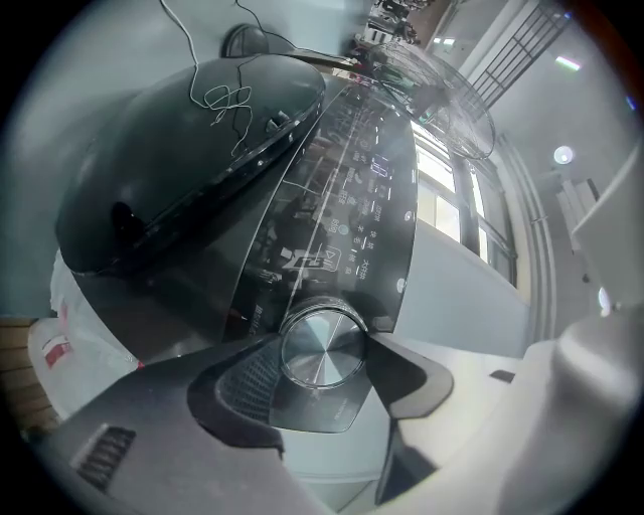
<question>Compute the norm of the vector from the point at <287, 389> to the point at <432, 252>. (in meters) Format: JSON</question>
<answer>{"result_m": 1.287}</answer>
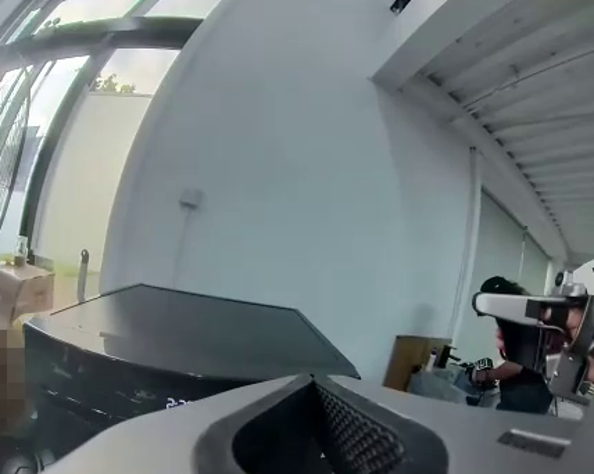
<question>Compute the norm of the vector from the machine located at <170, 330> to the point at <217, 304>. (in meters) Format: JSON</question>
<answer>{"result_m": 0.268}</answer>
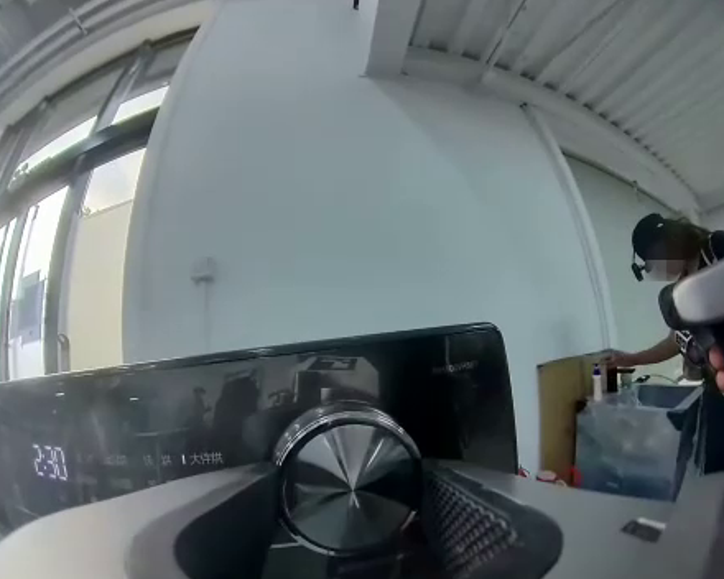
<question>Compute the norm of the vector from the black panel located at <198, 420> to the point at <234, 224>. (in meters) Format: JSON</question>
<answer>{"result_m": 0.973}</answer>
